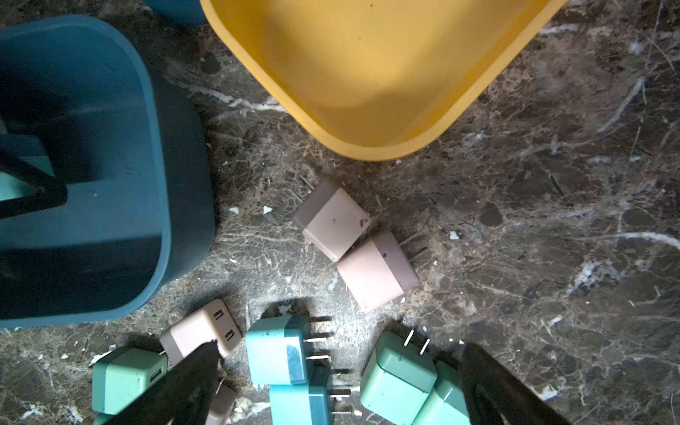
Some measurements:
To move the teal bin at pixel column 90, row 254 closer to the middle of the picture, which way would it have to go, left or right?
right
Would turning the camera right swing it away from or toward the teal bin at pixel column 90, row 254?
away from
